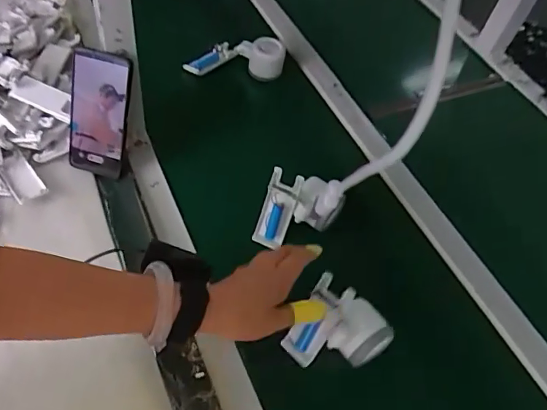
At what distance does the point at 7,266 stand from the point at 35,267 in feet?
0.068

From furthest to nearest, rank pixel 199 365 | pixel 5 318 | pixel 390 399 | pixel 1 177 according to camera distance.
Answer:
pixel 390 399
pixel 1 177
pixel 199 365
pixel 5 318

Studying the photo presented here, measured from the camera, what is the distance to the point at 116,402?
0.467m

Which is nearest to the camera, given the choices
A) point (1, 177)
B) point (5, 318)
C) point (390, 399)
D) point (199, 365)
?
point (5, 318)

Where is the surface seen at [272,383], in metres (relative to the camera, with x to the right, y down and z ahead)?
(-0.002, 0.285, 0.767)

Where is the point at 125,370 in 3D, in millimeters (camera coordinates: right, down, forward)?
(-153, 171, 480)

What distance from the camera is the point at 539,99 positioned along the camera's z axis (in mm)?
905

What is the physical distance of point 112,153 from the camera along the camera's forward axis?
0.614 m

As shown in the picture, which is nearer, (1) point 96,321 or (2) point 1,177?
(1) point 96,321

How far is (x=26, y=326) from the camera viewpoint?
365 mm

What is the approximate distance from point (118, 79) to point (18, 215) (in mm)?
266

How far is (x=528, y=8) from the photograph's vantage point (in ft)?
2.948

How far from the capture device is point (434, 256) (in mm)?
669

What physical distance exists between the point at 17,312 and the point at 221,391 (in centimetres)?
24.6

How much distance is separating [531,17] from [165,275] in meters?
0.906

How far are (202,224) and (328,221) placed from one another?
0.501 metres

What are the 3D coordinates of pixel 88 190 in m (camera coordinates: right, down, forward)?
(-0.261, -0.020, 0.650)

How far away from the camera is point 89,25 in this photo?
56.4 cm

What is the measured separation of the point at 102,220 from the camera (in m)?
0.668

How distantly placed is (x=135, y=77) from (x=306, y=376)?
519 millimetres

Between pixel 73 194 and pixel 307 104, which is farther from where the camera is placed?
pixel 307 104

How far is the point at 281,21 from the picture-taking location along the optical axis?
34.86 inches

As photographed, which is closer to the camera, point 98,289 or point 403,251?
point 98,289
